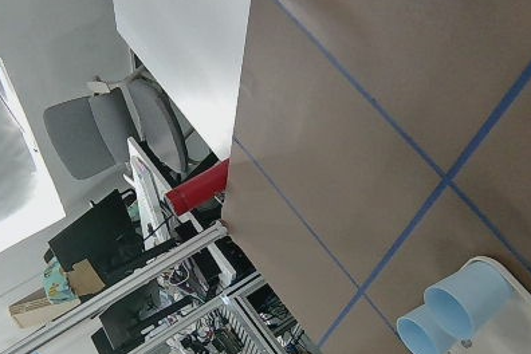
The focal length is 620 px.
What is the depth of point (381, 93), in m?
0.780
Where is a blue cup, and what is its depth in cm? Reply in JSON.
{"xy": [469, 297], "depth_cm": 72.8}
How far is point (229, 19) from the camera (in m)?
1.223
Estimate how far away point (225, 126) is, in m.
1.509
